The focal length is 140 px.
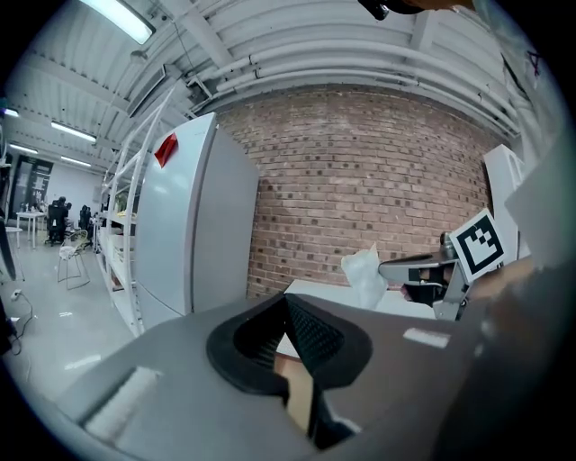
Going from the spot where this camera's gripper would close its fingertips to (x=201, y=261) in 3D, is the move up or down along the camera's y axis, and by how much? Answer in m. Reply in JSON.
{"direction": "down", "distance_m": 0.076}

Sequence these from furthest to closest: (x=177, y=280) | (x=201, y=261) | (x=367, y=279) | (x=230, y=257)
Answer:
(x=230, y=257) → (x=201, y=261) → (x=177, y=280) → (x=367, y=279)

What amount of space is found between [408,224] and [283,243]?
886 millimetres

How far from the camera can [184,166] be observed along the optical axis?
0.437 metres

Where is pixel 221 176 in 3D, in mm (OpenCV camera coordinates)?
(-305, -260, 580)

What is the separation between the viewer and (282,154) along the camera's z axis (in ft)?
3.302

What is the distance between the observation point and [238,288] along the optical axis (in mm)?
847

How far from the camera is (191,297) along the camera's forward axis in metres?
0.456

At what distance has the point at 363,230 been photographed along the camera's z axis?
2.716ft

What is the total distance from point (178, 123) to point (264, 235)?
123.8cm

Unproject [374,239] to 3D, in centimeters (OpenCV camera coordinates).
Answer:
(58.2, 5.3, 80.5)

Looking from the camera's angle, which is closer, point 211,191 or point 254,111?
point 211,191

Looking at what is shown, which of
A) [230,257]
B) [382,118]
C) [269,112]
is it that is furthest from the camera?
[269,112]

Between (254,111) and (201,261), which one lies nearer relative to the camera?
(201,261)

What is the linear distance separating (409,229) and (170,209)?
1.341 m

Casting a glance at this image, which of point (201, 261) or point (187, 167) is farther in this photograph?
point (201, 261)

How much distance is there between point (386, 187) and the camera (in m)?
0.798

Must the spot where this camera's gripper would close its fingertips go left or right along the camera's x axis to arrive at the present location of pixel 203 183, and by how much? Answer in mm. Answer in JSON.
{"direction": "left", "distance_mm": 341}

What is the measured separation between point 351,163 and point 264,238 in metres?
0.846

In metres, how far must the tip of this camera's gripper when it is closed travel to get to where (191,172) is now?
0.556

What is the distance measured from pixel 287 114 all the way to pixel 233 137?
1.879 feet

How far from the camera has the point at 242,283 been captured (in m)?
0.887

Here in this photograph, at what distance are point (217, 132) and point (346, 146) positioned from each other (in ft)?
2.889

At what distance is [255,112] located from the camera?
1126 mm

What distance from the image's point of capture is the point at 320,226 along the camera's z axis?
901 mm

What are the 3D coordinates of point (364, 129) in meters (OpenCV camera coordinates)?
(0.625, -0.815, 0.847)

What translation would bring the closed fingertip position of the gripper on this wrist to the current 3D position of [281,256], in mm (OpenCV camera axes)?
(-47, 128, 854)
